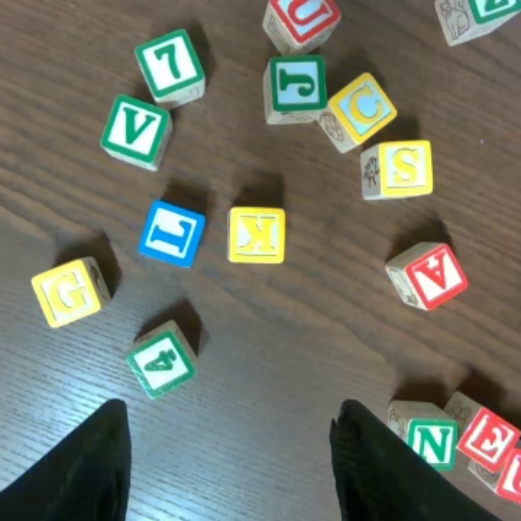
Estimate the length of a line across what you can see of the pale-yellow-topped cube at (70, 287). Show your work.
Physical size: about 3.0 cm
Endpoints: (61, 265), (82, 318)
Apparent size = sqrt((82 - 61)^2 + (318 - 265)^2) = 57 px
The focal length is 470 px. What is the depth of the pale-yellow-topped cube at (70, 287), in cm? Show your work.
Depth = focal length * physical size / apparent size = 470 * 3.0 / 57 = 24.7 cm
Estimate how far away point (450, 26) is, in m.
0.280
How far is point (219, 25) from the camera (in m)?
0.280
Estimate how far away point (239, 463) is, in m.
0.295
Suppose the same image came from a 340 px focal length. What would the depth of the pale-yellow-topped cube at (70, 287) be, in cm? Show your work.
Depth = focal length * physical size / apparent size = 340 * 3.0 / 57 = 17.9 cm
